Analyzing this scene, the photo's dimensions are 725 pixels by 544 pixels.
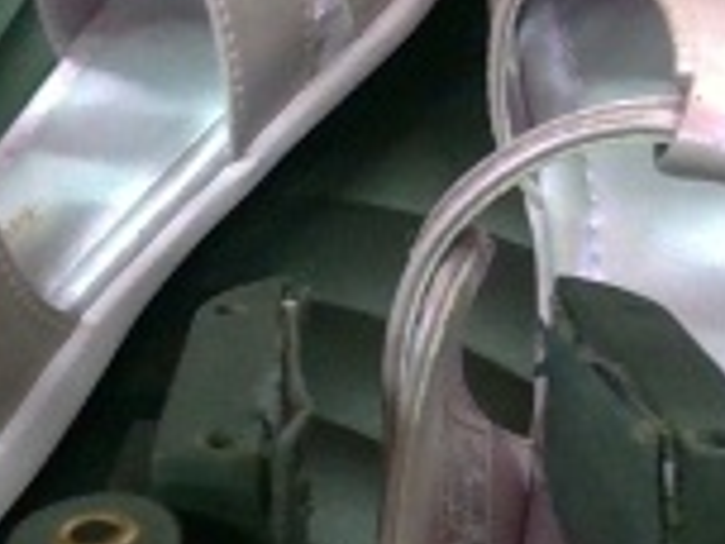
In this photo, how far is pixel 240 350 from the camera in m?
0.09

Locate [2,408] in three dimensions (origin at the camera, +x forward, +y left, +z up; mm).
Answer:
(150, 53, -20)

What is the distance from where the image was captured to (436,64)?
0.572ft

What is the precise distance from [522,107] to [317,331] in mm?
50

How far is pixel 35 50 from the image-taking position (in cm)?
21.3

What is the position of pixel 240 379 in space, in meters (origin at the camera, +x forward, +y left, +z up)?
(0.088, 0.010, -0.009)

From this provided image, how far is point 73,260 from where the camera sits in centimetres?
16.1

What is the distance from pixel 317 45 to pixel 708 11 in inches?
2.82

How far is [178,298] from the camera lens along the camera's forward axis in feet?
0.57

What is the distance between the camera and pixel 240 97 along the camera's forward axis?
15.4cm

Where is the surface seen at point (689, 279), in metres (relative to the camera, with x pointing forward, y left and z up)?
(0.119, -0.037, -0.001)

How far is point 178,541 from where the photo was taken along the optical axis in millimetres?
70

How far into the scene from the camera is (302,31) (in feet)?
0.51

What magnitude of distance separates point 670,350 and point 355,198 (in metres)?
0.09

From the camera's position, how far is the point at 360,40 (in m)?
0.16
